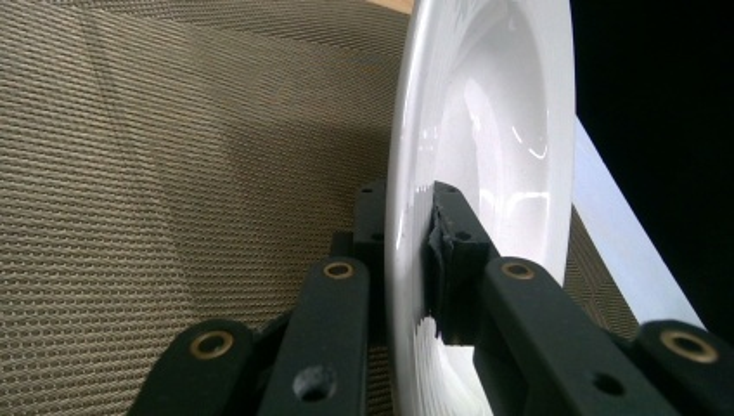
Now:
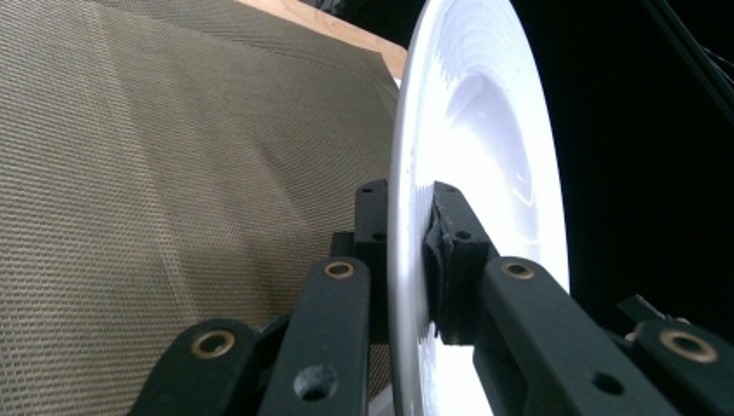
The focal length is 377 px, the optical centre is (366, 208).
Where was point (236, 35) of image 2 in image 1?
[298, 30]
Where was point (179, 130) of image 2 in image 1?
[224, 194]
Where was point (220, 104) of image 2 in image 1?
[282, 139]
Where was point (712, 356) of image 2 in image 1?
on the gripper
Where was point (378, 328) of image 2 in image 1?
on the gripper
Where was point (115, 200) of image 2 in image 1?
[127, 341]
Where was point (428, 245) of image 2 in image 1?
on the gripper
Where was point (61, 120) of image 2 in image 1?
[41, 216]
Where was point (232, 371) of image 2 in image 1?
on the gripper
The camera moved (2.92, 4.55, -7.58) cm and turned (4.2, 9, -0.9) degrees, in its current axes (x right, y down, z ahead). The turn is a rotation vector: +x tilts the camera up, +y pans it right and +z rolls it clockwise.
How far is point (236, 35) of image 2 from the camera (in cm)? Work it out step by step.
In image 1: (298, 30)
Lens distortion: small
With the camera's turn undone = (298, 30) rotated by (-4.2, -9, 0.9) degrees = (240, 55)
Parallax in y = 55 - 35 = 20 px
Pixels from centre = 55 - 208 = -153 px
Depth = (focal length · move down - pixels from centre · move ahead) / parallax = (377 · 4.55 - (-153) · (-7.58)) / 20 = (1715.35 - 1159.74) / 20 = 555.61 / 20 = 27.8 cm
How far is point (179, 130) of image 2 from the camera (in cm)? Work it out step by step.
In image 1: (224, 194)
Lens distortion: small
With the camera's turn undone = (224, 194) rotated by (-4.2, -9, 0.9) degrees = (152, 219)
Parallax in y = 219 - 130 = 89 px
Pixels from centre = 219 - 208 = 11 px
Depth = (focal length · move down - pixels from centre · move ahead) / parallax = (377 · 4.55 - 11 · (-7.58)) / 89 = (1715.35 - (-83.38)) / 89 = 1798.73 / 89 = 20.2 cm
